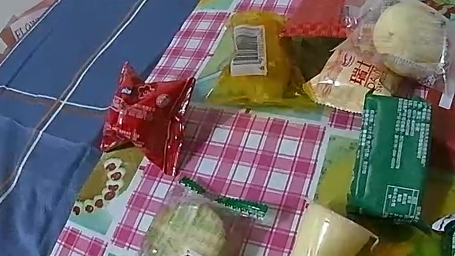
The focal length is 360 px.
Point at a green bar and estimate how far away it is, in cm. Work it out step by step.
Location: (392, 159)
Opposite edges: (383, 219), (399, 97)
Apparent span = sqrt((399 - 383)^2 + (219 - 97)^2) = 123 px
Real span ≈ 7.0 cm
Distance from the camera = focal length * real span / apparent span = 360 * 7.0 / 123 = 20.5 cm
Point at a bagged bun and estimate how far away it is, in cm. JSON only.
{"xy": [410, 38], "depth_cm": 21.4}
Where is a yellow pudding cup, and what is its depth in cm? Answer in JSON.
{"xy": [328, 244], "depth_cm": 17.7}
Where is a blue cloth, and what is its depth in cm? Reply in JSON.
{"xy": [43, 109], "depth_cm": 31.3}
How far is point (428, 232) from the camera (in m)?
0.193
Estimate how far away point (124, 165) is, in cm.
26.1
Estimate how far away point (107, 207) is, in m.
0.242
